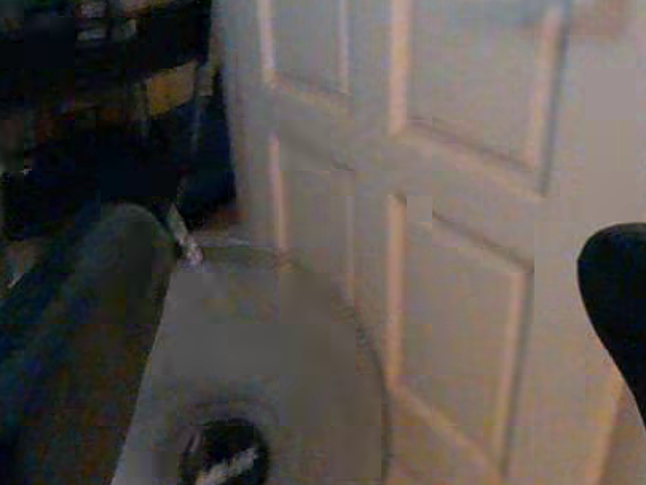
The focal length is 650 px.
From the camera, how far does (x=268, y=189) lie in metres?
1.083

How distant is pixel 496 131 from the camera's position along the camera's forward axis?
637 mm

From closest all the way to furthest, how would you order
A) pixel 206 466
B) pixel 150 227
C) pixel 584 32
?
pixel 150 227
pixel 584 32
pixel 206 466

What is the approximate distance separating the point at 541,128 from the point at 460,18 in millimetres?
138

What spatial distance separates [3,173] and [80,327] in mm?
921

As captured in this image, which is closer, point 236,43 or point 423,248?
point 423,248

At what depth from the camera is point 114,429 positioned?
0.268 feet

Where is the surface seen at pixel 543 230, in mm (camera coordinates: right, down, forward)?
(216, -13, 633)

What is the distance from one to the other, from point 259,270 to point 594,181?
13.58 inches

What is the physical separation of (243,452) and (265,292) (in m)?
0.159

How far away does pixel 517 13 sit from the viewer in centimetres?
56.5

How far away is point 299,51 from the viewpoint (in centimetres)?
87.1

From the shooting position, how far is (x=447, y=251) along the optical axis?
766 mm

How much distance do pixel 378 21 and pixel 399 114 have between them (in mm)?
108

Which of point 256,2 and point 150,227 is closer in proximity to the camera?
point 150,227

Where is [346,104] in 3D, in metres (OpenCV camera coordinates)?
(0.031, -0.178, 0.821)

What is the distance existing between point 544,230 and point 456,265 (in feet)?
0.475

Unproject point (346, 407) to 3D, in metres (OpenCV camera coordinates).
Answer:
(0.027, 0.182, 0.741)

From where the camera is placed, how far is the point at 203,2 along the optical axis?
3.070ft

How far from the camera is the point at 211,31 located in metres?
0.978

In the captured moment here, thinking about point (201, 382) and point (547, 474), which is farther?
point (547, 474)

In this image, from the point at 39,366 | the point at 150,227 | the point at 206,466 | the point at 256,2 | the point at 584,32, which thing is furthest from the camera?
the point at 256,2

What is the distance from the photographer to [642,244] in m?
0.090
